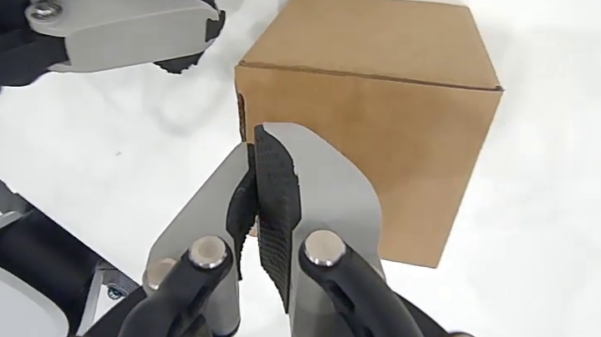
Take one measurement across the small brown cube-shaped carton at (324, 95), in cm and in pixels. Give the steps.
Physical span ≈ 8.1 cm
Edges: (239, 63), (478, 153)
Span in pixels = √((478 − 239)² + (153 − 63)²) = 255 px
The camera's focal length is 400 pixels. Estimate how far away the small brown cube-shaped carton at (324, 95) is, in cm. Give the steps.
Depth = focal length × physical span / span in pixels = 400 × 8.1 / 255 = 12.7 cm
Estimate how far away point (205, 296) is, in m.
0.082
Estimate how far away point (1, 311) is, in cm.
39.3
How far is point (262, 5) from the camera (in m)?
0.204
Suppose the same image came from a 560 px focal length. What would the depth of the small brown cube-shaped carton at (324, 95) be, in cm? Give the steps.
Depth = focal length × physical span / span in pixels = 560 × 8.1 / 255 = 17.8 cm
